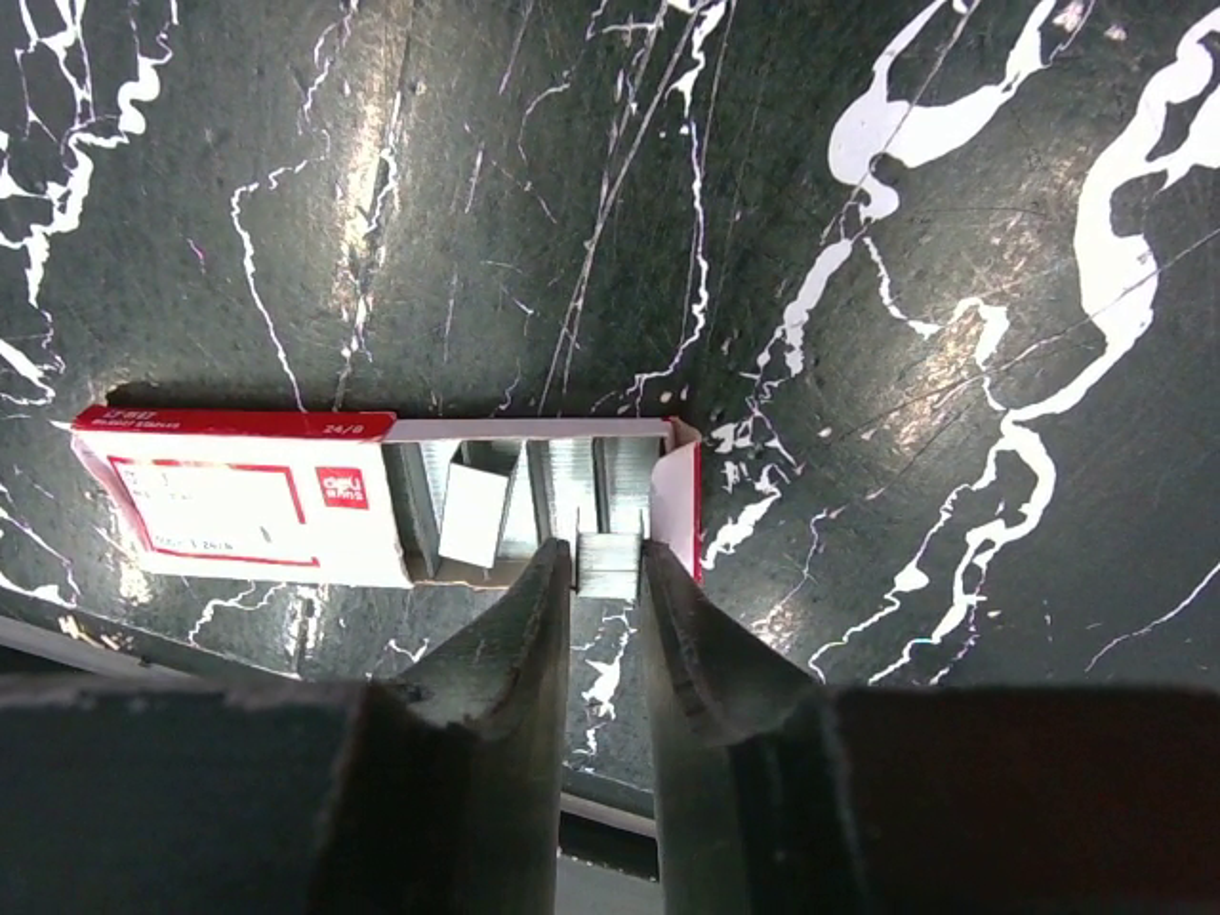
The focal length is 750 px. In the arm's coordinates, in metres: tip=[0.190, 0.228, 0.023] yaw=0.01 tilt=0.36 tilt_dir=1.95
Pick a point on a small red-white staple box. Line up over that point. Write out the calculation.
Small red-white staple box: at (248, 500)
Spot straight below the gripper: (608, 562)
Offset right in the picture ≈ -0.077 m
Offset up in the picture ≈ 0.008 m
Picture right, in the arm's axes = (cos(yaw), sin(yaw)) = (cos(0.01), sin(0.01)) = (1.000, 0.010)
Picture up, in the arm's axes = (-sin(yaw), cos(yaw)) = (-0.010, 1.000)
Move = offset right × picture right + offset up × picture up = -0.077 × (1.000, 0.010) + 0.008 × (-0.010, 1.000) = (-0.077, 0.007) m
Goal = tip + move = (0.190, 0.228) + (-0.077, 0.007) = (0.113, 0.235) m
Length of the move = √((-0.077)² + 0.007²) = 0.077 m
Lined up before the move (within 0.02 m)? 0.077 ≥ 0.02, so no
